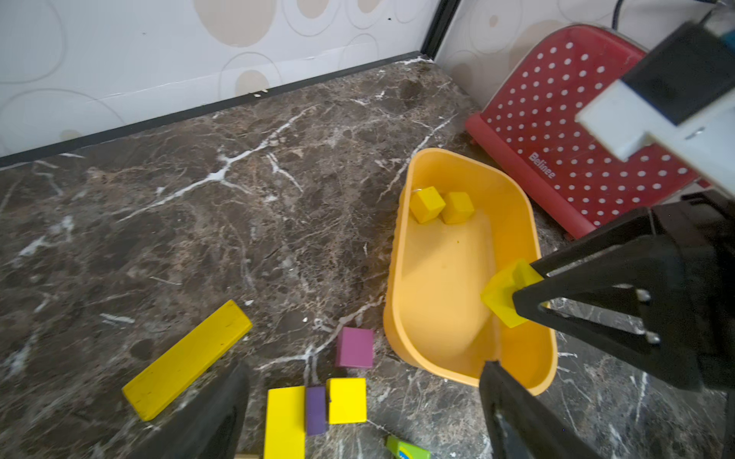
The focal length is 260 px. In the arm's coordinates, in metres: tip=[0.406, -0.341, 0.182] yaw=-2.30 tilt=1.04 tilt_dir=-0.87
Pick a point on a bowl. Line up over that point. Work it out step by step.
Bowl: at (397, 279)
Where the gripper would land: (323, 388)
Offset right in the image ≈ 0.055 m
Offset up in the image ≈ 0.079 m
Image right, in the arm's axes = (cos(yaw), sin(yaw)) = (cos(-2.30), sin(-2.30)) = (-0.666, -0.746)
Image up, in the arm's axes = (-sin(yaw), cos(yaw)) = (0.746, -0.666)
Move = offset right · image right + offset up · image up = 0.055 · (-0.666, -0.746) + 0.079 · (0.746, -0.666) = (0.022, -0.094) m
Goal = tip + move = (0.406, -0.341) + (0.022, -0.094) = (0.428, -0.435) m
Distance to move = √(0.022² + (-0.094)²) = 0.097 m
Already lined up (within 0.02 m)? 0.097 ≥ 0.02, so no
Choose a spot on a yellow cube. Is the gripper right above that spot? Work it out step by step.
Yellow cube: at (347, 400)
Where the gripper would land: (323, 388)
Offset right in the image ≈ 0.020 m
Offset up in the image ≈ -0.008 m
Image right, in the arm's axes = (cos(yaw), sin(yaw)) = (cos(-2.30), sin(-2.30)) = (-0.666, -0.746)
Image up, in the arm's axes = (-sin(yaw), cos(yaw)) = (0.746, -0.666)
Move = offset right · image right + offset up · image up = 0.020 · (-0.666, -0.746) + (-0.008) · (0.746, -0.666) = (-0.019, -0.010) m
Goal = tip + move = (0.406, -0.341) + (-0.019, -0.010) = (0.387, -0.351) m
Distance to move = √((-0.019)² + (-0.010)²) = 0.021 m
Lined up (within 0.02 m)? 0.021 ≥ 0.02, so no
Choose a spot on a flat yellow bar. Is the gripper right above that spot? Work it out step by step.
Flat yellow bar: at (186, 358)
Where the gripper would land: (323, 388)
Offset right in the image ≈ -0.110 m
Offset up in the image ≈ 0.020 m
Image right, in the arm's axes = (cos(yaw), sin(yaw)) = (cos(-2.30), sin(-2.30)) = (-0.666, -0.746)
Image up, in the arm's axes = (-sin(yaw), cos(yaw)) = (0.746, -0.666)
Move = offset right · image right + offset up · image up = -0.110 · (-0.666, -0.746) + 0.020 · (0.746, -0.666) = (0.088, 0.069) m
Goal = tip + move = (0.406, -0.341) + (0.088, 0.069) = (0.494, -0.272) m
Distance to move = √(0.088² + 0.069²) = 0.112 m
Lined up (within 0.02 m)? 0.112 ≥ 0.02, so no
